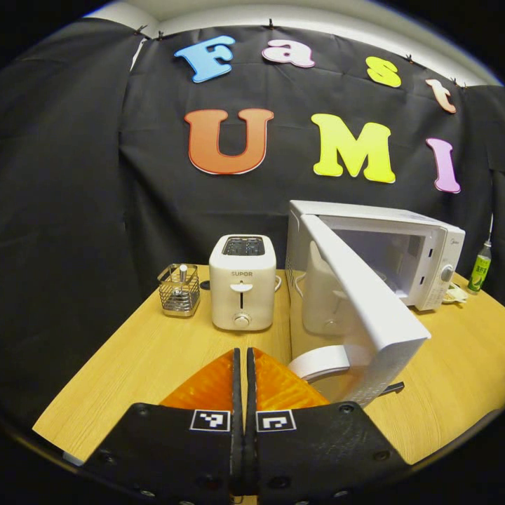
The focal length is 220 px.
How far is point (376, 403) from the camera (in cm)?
22.6
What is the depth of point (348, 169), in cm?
73.6
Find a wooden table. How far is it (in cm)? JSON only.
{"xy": [140, 364], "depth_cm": 31.0}
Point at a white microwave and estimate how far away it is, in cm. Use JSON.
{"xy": [434, 243], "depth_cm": 38.6}
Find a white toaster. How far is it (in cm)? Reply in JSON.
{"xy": [243, 281], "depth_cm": 37.9}
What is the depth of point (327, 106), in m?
0.654
